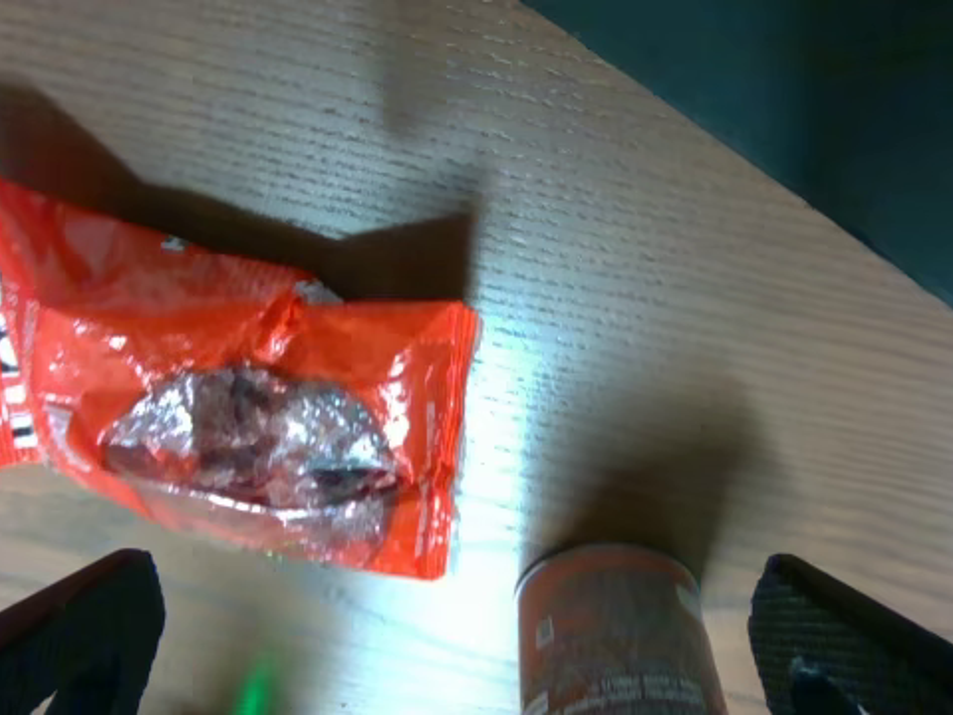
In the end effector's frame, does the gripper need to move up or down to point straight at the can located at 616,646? Shift down.
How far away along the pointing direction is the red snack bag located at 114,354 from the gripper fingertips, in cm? About 6.6 cm, forward only.
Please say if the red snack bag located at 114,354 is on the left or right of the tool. Going by the photo, left.
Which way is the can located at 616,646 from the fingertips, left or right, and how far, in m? Close to 0.051 m to the right.
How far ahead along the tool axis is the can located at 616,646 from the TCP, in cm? Approx. 6.5 cm.
